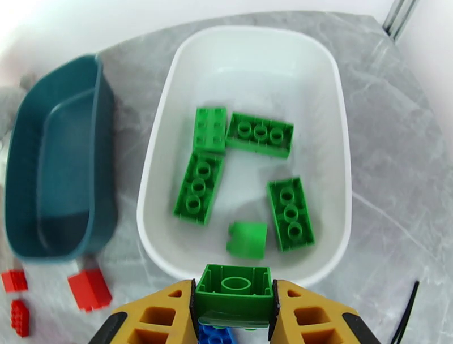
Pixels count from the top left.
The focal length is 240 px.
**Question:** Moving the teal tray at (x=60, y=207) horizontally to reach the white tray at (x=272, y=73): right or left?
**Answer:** Right

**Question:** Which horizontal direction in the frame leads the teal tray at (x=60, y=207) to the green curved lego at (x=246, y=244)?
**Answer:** Right

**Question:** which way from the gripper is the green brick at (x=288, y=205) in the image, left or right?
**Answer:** Right

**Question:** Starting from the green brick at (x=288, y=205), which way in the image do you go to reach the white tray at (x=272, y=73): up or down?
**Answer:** Up

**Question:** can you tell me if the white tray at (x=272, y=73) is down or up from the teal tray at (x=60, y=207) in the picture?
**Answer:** Up

